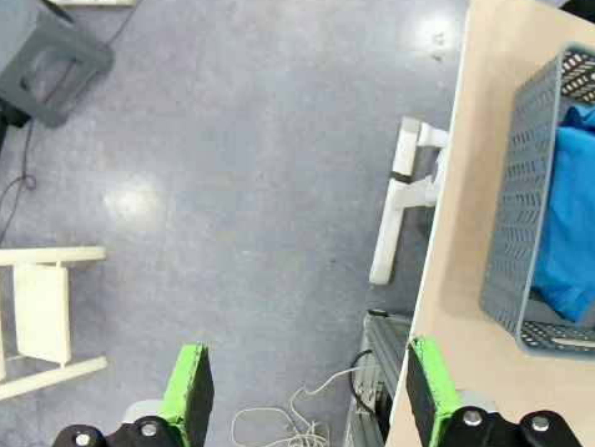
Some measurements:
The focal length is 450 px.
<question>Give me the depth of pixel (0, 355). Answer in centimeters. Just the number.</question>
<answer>99</answer>
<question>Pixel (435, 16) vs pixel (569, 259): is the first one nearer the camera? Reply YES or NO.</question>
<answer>NO</answer>
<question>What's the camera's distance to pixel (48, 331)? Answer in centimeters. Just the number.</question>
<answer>120</answer>
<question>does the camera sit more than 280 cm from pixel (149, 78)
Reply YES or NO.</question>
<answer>NO</answer>
